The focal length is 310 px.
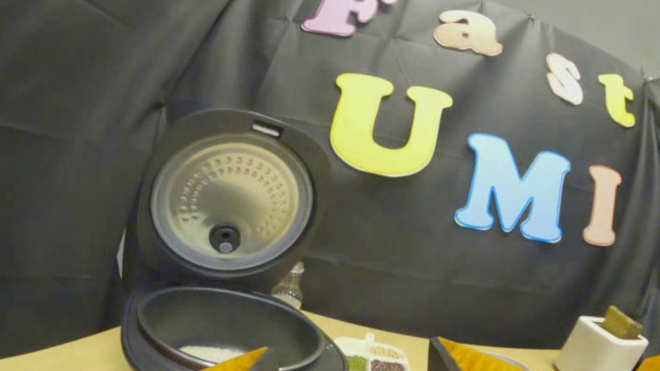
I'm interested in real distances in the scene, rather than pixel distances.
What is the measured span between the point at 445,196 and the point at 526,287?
0.445m

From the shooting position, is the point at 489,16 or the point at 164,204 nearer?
the point at 164,204

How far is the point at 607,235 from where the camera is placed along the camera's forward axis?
0.757m

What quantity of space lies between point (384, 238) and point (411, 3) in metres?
1.021

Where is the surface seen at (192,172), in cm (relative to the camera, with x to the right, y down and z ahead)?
(-17.3, -2.1, 35.7)

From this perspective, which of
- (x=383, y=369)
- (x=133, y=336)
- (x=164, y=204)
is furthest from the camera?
(x=383, y=369)

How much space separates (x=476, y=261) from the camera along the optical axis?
81.7cm

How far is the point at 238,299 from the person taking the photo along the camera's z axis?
1.318ft

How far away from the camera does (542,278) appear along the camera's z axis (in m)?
0.781

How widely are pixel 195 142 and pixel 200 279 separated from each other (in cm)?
22.2

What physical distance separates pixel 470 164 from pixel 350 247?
461 mm

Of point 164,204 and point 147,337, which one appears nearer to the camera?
point 147,337

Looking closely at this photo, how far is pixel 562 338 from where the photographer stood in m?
0.738

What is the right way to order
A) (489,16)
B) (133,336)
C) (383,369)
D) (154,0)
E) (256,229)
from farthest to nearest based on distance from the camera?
(489,16) → (154,0) → (383,369) → (256,229) → (133,336)

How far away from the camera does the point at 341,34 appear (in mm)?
986

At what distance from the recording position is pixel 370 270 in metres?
0.841

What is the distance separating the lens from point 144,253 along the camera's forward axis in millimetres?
352

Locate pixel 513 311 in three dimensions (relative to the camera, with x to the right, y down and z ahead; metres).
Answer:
(0.589, 0.457, 0.780)

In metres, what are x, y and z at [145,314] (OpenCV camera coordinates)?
(-0.204, 0.154, 0.260)

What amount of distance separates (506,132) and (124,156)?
118.8cm

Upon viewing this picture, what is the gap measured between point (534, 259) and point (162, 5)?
1570 millimetres

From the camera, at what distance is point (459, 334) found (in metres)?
0.792
